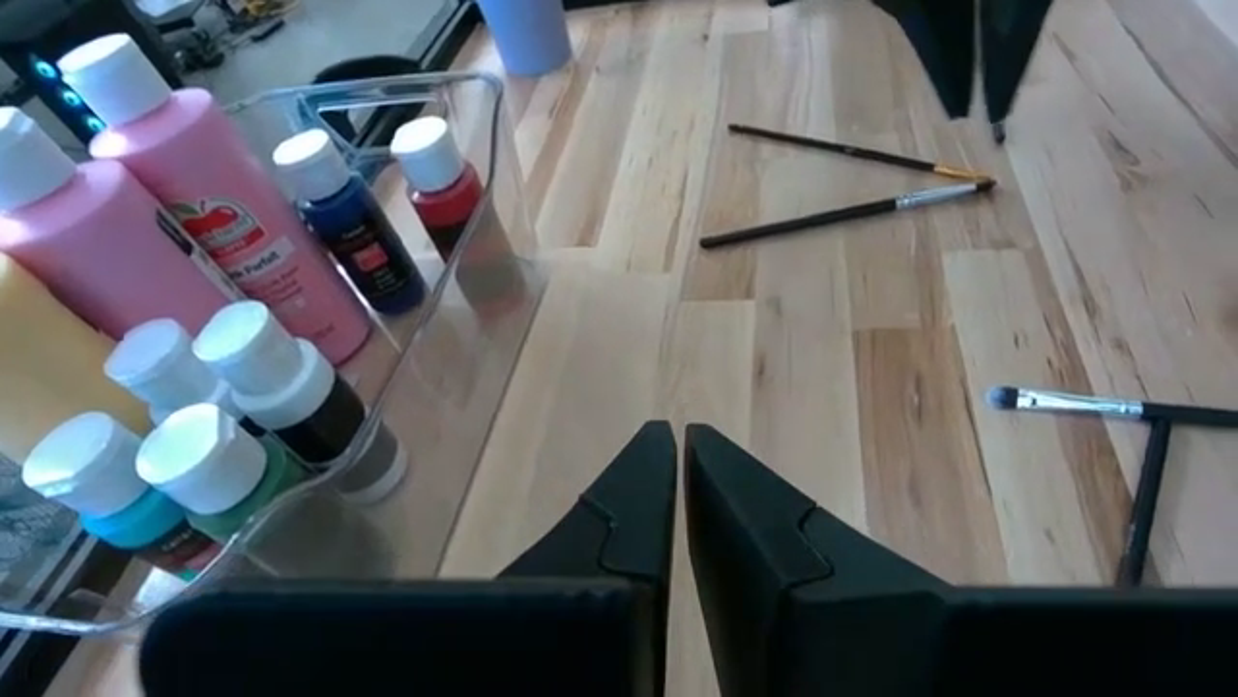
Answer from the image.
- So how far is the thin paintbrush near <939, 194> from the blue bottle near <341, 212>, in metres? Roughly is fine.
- 0.30 metres
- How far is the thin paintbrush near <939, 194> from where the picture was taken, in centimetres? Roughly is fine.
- 32 centimetres
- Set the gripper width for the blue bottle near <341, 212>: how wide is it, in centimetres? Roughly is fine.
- 3 centimetres
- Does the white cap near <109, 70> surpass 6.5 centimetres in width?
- no
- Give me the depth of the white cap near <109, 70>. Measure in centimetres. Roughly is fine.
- 22 centimetres
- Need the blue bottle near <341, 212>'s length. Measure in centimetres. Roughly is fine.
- 10 centimetres
